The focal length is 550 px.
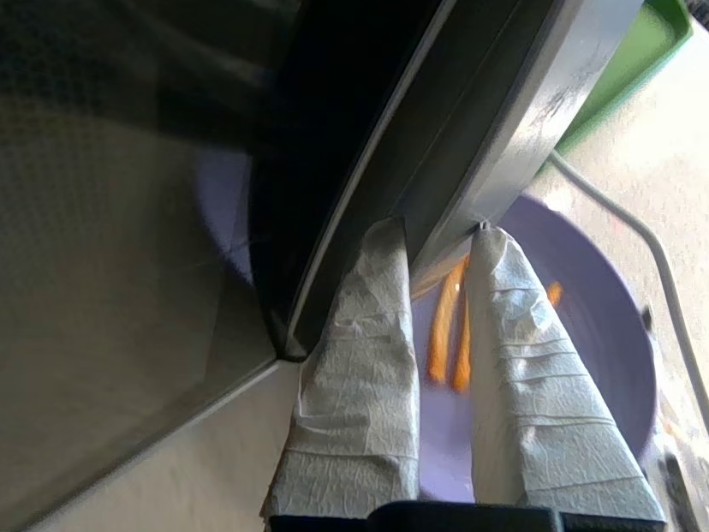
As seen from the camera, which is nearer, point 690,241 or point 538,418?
point 538,418

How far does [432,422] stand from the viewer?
10.02 inches

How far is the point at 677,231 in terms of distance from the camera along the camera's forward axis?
0.39 meters

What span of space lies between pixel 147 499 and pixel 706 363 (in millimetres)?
336

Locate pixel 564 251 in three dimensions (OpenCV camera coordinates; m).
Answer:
(0.130, -0.009, 0.335)

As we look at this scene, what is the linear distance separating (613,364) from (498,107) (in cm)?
26.3

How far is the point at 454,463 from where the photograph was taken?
0.811 feet

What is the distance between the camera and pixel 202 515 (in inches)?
8.34

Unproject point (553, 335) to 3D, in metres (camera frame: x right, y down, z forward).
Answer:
(0.035, 0.012, 0.097)

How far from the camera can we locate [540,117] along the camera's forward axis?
0.383ft

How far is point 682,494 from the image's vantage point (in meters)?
0.29

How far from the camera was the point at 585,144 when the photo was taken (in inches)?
15.91

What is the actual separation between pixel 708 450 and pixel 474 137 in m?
0.31

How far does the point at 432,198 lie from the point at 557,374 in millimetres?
50

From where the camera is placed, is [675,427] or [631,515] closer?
[631,515]

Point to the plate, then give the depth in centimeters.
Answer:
(586, 321), 32.6 centimeters

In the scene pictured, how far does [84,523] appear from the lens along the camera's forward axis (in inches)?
8.26

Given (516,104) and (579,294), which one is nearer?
(516,104)
